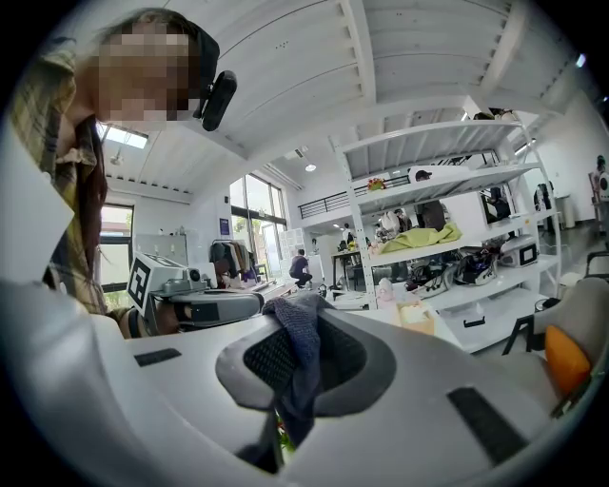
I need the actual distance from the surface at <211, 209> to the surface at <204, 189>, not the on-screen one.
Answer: 0.91m.
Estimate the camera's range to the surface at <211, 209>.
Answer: 3.31m.
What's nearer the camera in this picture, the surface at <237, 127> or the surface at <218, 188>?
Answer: The surface at <237, 127>.
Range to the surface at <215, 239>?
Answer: 3.26m.
